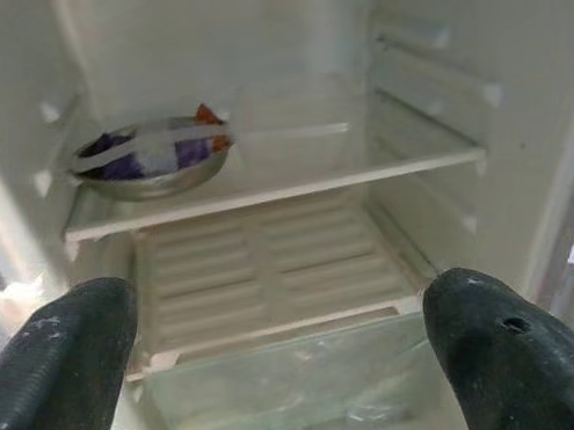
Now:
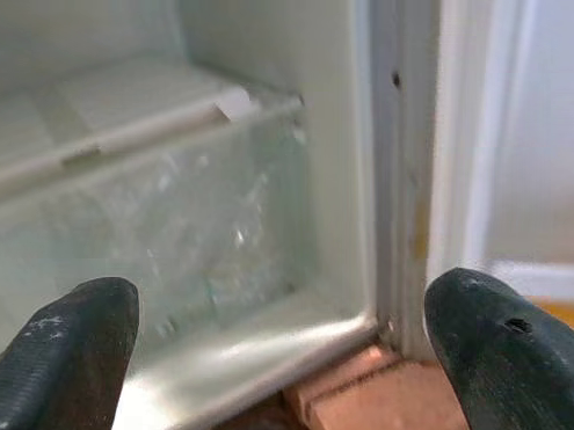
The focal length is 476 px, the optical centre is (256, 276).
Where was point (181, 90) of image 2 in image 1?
[365, 273]
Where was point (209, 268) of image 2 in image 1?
[350, 398]
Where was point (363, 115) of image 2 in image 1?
hidden
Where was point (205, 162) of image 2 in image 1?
[372, 337]
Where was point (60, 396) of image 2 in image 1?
on the gripper
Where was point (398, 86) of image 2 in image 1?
hidden
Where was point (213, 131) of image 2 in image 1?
[386, 318]
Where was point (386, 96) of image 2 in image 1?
hidden
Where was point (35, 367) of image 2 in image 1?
on the gripper
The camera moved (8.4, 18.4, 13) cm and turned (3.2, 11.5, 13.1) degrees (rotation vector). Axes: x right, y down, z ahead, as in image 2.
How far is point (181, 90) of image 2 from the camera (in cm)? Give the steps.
In image 1: (365, 273)
Lens distortion: small
Corrected for the turn = (365, 273) rotated by (-3.2, -11.5, -13.1) degrees = (268, 286)
Parallax in y = 286 - 90 = 196 px
Pixels from centre = 286 - 276 = 10 px
Depth = (focal length · move down - pixels from centre · move ahead) / parallax = (476 · 18.4 - 10 · 13) / 196 = (8758.4 - 130) / 196 = 8628.4 / 196 = 44.0 cm
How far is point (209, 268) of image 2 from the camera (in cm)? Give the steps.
In image 1: (350, 398)
Lens distortion: small
Corrected for the turn = (350, 398) rotated by (-3.2, -11.5, -13.1) degrees = (283, 410)
Parallax in y = 410 - 268 = 142 px
Pixels from centre = 410 - 276 = 134 px
Depth = (focal length · move down - pixels from centre · move ahead) / parallax = (476 · 18.4 - 134 · 13) / 142 = (8758.4 - 1742) / 142 = 7016.4 / 142 = 49.4 cm
